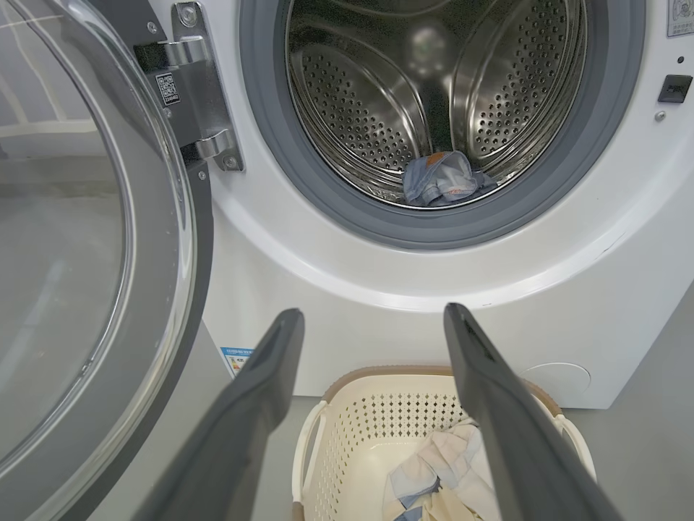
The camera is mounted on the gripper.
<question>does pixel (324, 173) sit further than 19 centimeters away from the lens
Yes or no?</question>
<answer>yes</answer>
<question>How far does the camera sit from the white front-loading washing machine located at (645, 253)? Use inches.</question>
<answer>13.4 inches</answer>
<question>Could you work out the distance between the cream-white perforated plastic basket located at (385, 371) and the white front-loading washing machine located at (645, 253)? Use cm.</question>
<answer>32.8 centimeters</answer>
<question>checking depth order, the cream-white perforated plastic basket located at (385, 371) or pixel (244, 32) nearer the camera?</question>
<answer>pixel (244, 32)</answer>
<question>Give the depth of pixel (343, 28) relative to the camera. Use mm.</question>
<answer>583 millimeters</answer>
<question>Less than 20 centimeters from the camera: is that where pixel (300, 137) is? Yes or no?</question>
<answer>no</answer>
